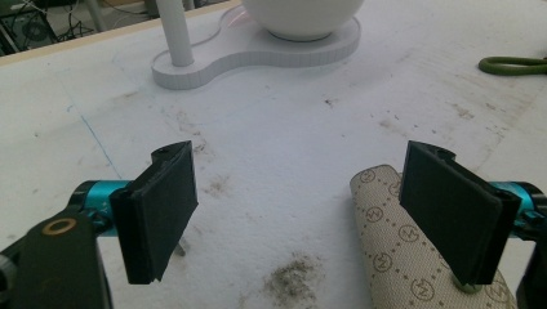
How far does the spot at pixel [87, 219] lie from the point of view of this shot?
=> Approx. 66 mm.
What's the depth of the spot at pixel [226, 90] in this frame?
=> Approx. 258 mm.
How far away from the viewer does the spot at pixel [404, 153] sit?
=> Approx. 206 mm.
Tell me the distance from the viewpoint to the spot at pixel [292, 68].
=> Approx. 288 mm.
